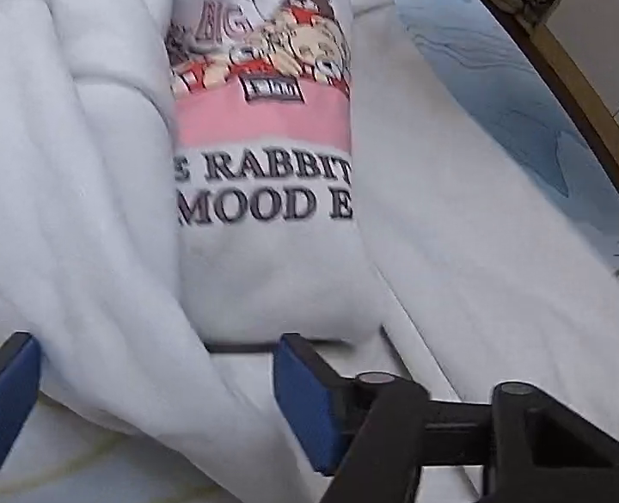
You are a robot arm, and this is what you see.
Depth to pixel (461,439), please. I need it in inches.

3.9 in

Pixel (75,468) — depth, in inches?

7.9 in

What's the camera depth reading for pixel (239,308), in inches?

8.4 in

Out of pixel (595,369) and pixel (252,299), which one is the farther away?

pixel (595,369)

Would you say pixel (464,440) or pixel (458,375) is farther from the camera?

pixel (458,375)

